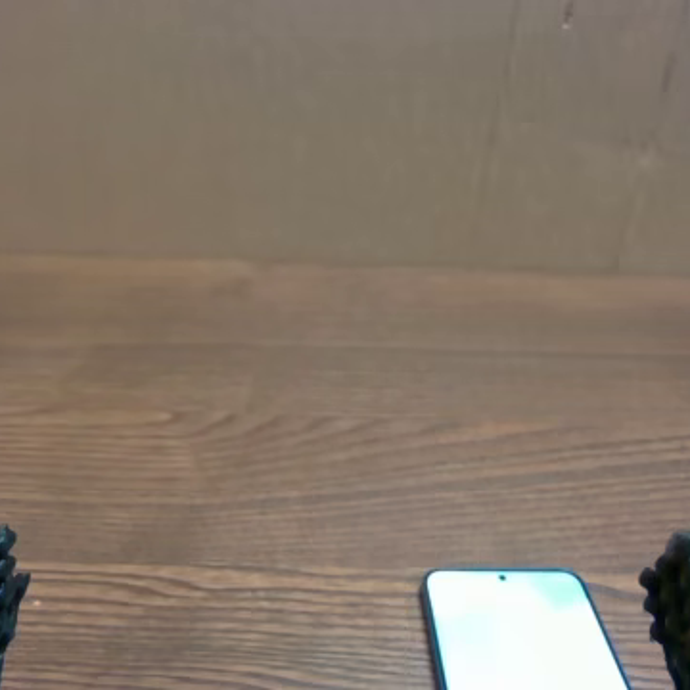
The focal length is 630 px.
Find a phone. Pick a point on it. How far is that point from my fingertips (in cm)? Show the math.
Where the fingertips would meet: pixel (307, 567), depth ≈ 9.5 cm
Phone: pixel (514, 623), depth ≈ 27.2 cm
Ahead = object depth - fingertip depth = 27.2 - 9.5 = 17.7 cm
Right of the fingertips ≈ 8.9 cm
Down from the fingertips ≈ 8.8 cm
Total distance = √(ahead² + right² + down²) = √(17.7² + 8.9² + 8.8²) = 21.7 cm
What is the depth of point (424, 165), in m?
0.585
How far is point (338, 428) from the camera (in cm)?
39.7
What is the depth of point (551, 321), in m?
0.532
